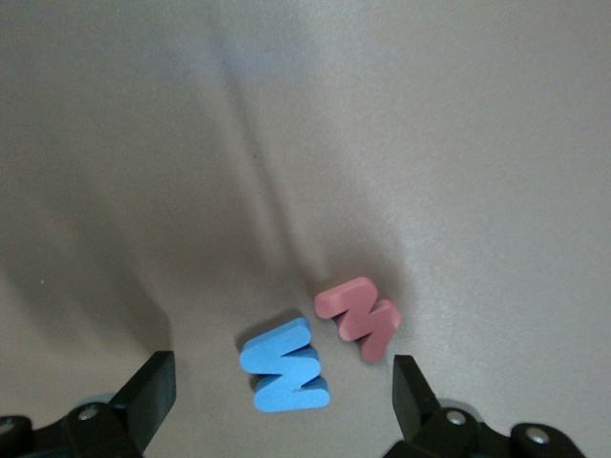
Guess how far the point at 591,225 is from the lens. Roughly 150 mm
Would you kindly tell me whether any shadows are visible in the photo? Yes, there are shadows.
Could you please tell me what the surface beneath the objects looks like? A plain, smooth grey surface
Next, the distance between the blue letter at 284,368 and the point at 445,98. Roughly 122 mm
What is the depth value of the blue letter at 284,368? Roughly 148 mm
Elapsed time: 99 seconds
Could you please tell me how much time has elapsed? 99 seconds
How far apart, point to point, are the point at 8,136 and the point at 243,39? Roughly 95 mm
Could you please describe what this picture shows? A blue and a pink zigzag-shaped letter lie close together on a plain greyish surface, with two black gripper fingers at the bottom edge of the view.
